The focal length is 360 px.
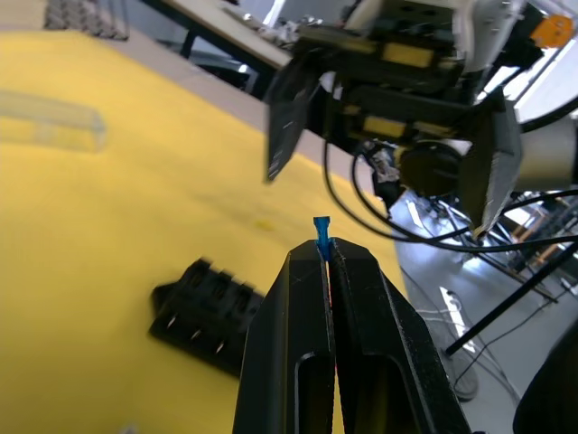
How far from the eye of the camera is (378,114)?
168mm

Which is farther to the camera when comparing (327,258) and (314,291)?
(327,258)

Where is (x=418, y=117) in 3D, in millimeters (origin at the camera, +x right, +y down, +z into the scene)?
(59, -44, 161)

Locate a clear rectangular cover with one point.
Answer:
(50, 122)

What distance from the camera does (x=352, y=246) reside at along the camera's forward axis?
3.46 inches

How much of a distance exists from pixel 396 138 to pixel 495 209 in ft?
0.21

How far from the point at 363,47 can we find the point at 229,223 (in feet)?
0.64

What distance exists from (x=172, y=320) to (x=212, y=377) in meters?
0.04

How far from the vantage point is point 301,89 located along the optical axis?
0.15 metres

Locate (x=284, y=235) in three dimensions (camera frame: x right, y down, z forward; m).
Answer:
(-0.004, 0.020, 0.336)

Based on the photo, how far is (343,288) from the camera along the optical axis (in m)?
0.07

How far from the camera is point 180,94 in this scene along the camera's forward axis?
49.2cm

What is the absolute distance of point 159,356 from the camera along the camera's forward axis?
0.608ft

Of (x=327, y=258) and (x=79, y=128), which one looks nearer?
(x=327, y=258)

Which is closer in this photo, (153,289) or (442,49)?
(442,49)

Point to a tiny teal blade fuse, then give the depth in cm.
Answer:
[321, 227], 10.1 cm

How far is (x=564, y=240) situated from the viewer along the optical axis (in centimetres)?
27.3

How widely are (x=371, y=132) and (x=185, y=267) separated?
0.15 meters

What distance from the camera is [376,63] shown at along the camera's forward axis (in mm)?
156
